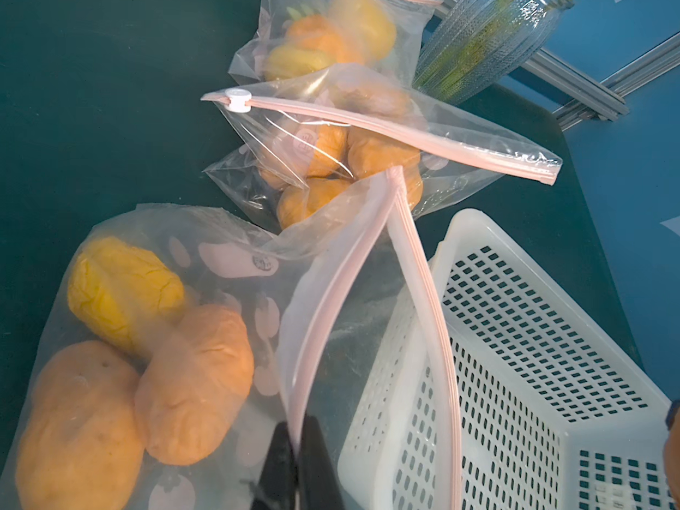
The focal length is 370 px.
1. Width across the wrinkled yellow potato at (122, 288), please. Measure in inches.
about 2.4 inches
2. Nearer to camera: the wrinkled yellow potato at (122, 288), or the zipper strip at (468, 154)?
the wrinkled yellow potato
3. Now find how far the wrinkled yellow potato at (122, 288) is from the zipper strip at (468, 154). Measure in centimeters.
about 23.6 centimeters
